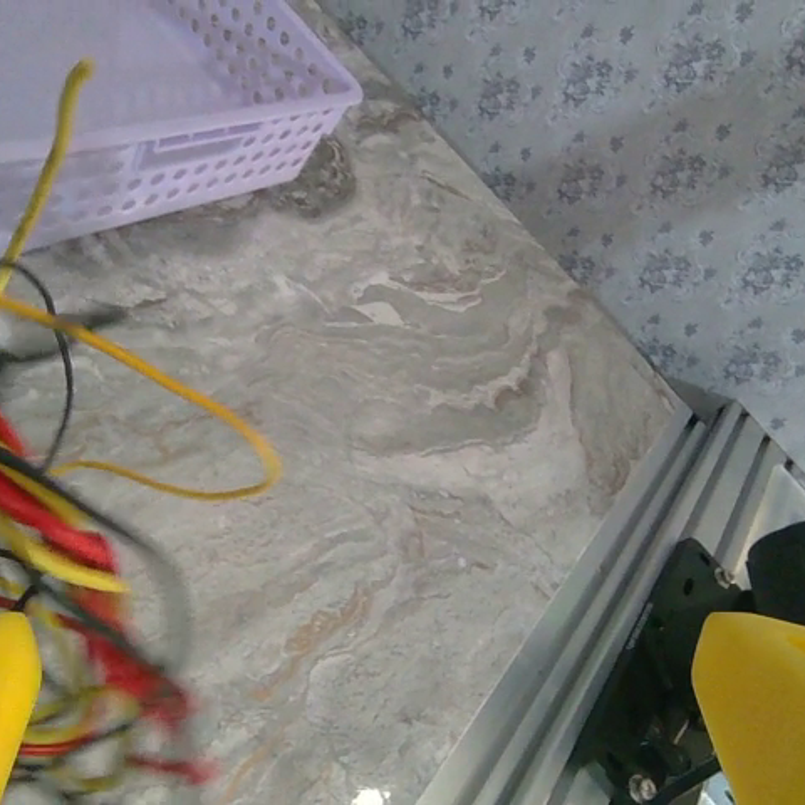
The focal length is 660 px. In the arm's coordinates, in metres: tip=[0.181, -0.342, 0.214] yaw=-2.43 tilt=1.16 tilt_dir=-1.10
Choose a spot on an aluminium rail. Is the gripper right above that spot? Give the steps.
Aluminium rail: at (599, 587)
Going straight down, the gripper lands at: (101, 795)
Error right in the picture ≈ 0.271 m
Error up in the picture ≈ 0.126 m
Picture right, in the arm's axes = (cos(yaw), sin(yaw)) = (cos(-2.43), sin(-2.43)) = (-0.757, -0.653)
Picture up, in the arm's axes = (-sin(yaw), cos(yaw)) = (0.653, -0.757)
Move = error right × picture right + error up × picture up = 0.271 × (-0.757, -0.653) + 0.126 × (0.653, -0.757) = (-0.123, -0.272) m
New position = tip + move = (0.181, -0.342) + (-0.123, -0.272) = (0.058, -0.614) m
Distance to move = √((-0.123)² + (-0.272)²) = 0.299 m
Lined up (within 0.02 m)? 0.299 ≥ 0.02, so no
